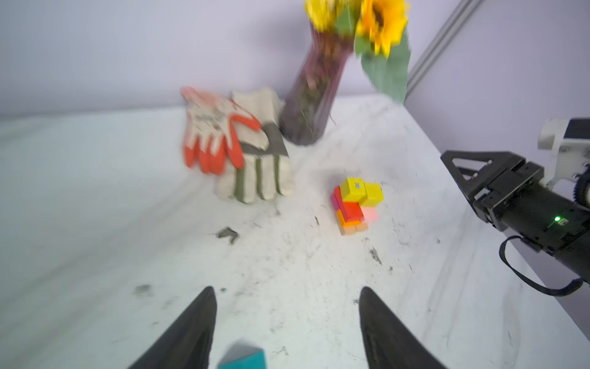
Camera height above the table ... 33 centimeters
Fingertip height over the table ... 23 centimeters
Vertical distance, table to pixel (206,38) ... 12 centimeters
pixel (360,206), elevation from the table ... 5 centimeters
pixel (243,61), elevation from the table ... 8 centimeters
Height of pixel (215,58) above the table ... 8 centimeters
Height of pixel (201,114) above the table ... 2 centimeters
